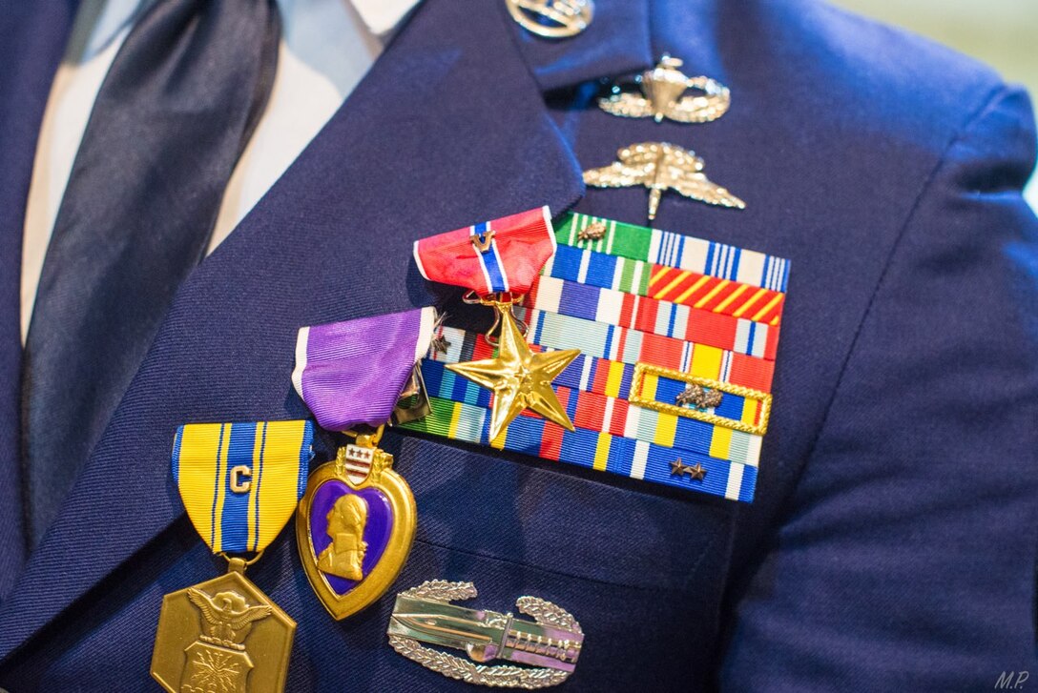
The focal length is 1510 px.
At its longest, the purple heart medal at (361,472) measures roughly 8 centimetres.
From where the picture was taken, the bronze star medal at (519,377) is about 40 centimetres away.
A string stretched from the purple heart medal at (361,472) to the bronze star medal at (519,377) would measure 5 centimetres.
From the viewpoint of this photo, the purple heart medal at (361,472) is 41 centimetres away.
